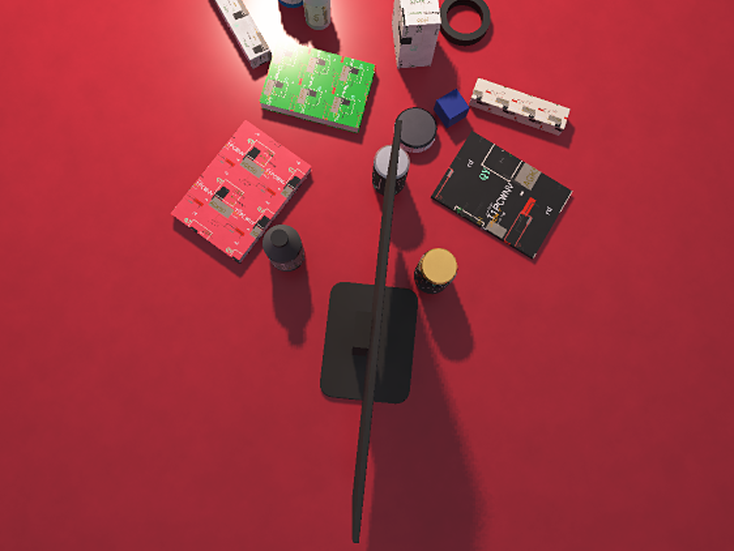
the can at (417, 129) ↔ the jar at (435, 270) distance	1.0 feet.
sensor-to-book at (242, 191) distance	4.4 feet.
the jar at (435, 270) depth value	4.0 feet.
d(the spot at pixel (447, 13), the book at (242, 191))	1.9 feet.
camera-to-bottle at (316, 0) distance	4.3 feet.
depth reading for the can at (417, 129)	4.5 feet.
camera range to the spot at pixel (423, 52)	4.5 feet.
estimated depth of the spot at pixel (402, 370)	4.3 feet.
